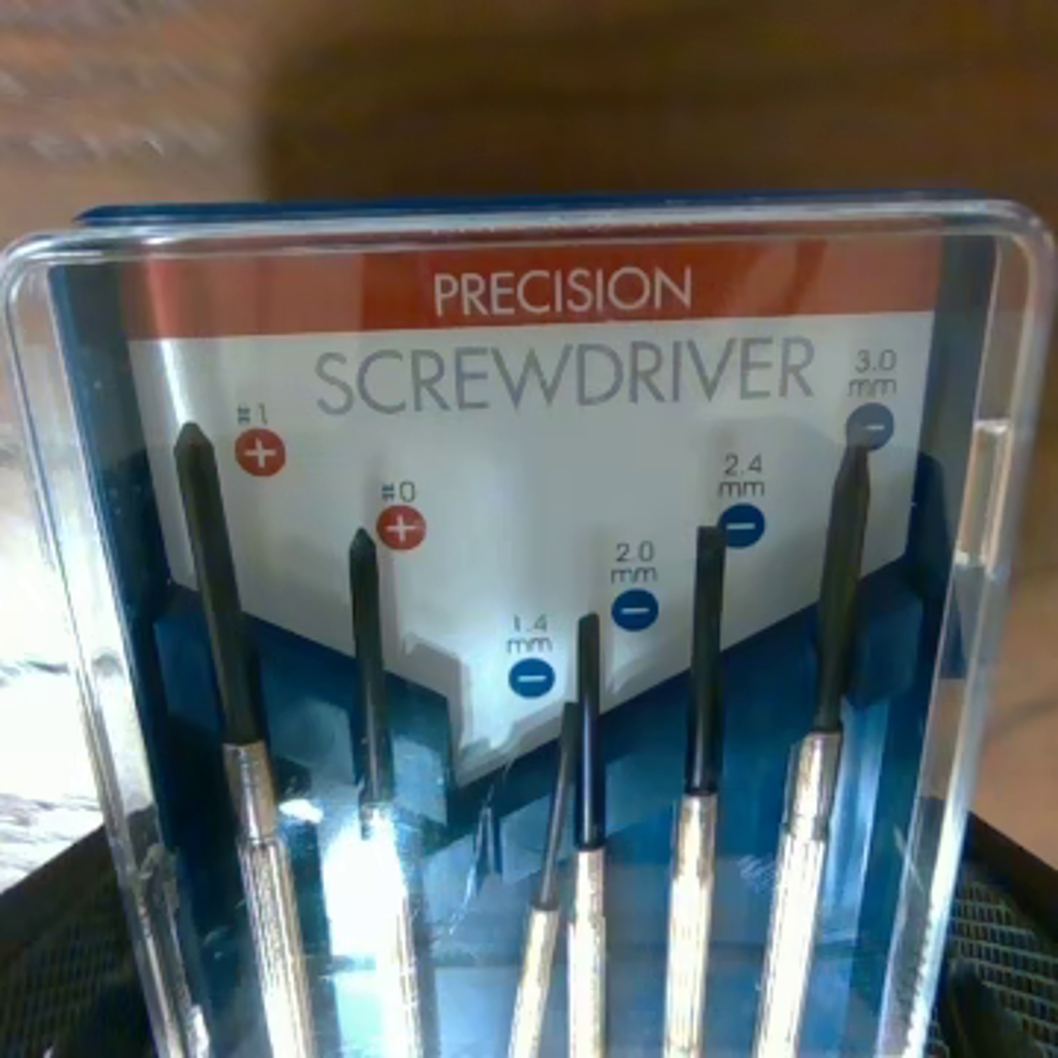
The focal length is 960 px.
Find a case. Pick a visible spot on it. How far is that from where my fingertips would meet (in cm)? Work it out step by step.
Where the fingertips would meet: at (530, 875), depth ≈ 9.5 cm
Case: at (518, 383), depth ≈ 6.9 cm
Forward = object depth − fingertip depth = 6.9 − 9.5 = -2.6 cm
Right of the fingertips ≈ -0.1 cm
Down from the fingertips ≈ -4.5 cm
Distance = √(forward² + right² + down²) = √((-2.6)² + (-0.1)² + (-4.5)²) = 5.2 cm
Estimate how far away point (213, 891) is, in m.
0.08
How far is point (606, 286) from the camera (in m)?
0.07
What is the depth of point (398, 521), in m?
0.07
